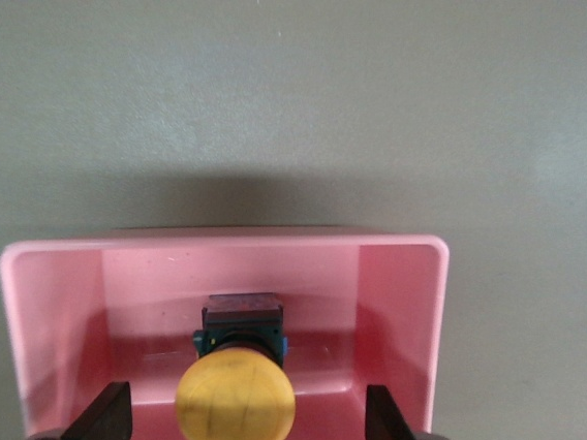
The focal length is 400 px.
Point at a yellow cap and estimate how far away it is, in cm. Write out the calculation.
Location: (236, 397)
Edges: (176, 405), (294, 405)
Size in the image = 294 - 176 = 118 px
True size ≈ 3.7 cm
Distance = focal length * true size / size in the image = 400 * 3.7 / 118 = 12.5 cm
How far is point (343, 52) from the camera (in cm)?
18.7
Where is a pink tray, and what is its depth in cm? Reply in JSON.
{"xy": [102, 309], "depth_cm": 18.7}
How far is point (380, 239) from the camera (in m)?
0.137
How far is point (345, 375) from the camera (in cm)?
22.0
